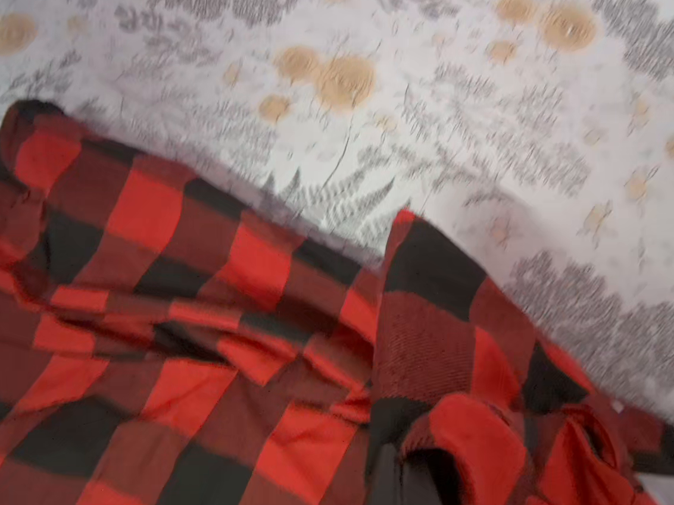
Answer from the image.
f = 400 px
- farther item, the spot at pixel 39,234 vs the spot at pixel 605,411: spot at pixel 39,234
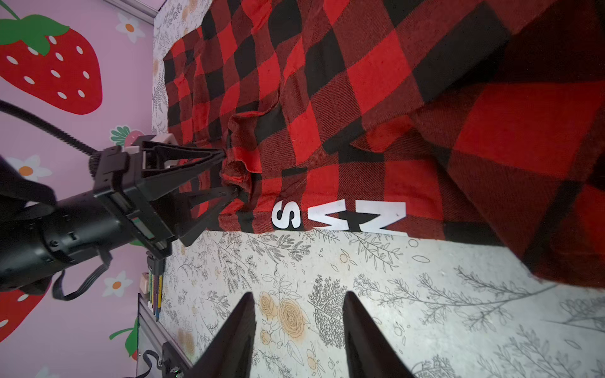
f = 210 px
- farther item, the spot at pixel 325,318 vs the spot at pixel 329,137: spot at pixel 325,318
